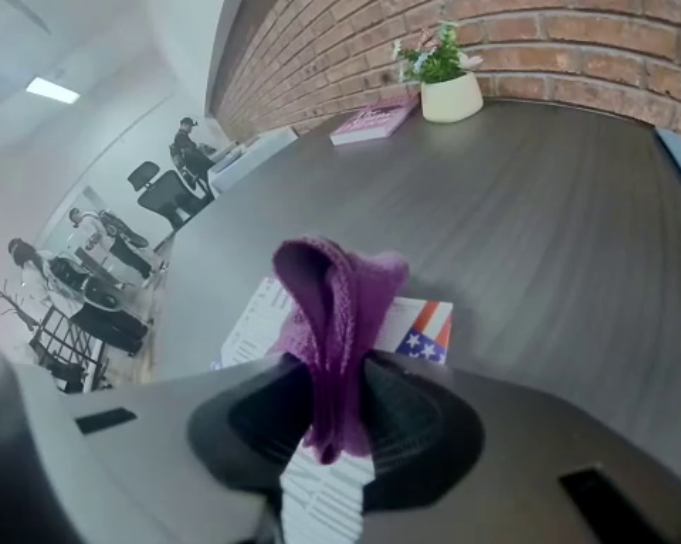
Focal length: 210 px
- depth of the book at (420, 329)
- 4.7 inches.
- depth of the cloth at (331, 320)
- 3.7 inches.
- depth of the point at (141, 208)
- 113.7 inches.
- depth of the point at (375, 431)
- 3.5 inches.
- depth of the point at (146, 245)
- 126.0 inches.
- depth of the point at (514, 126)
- 9.5 inches.
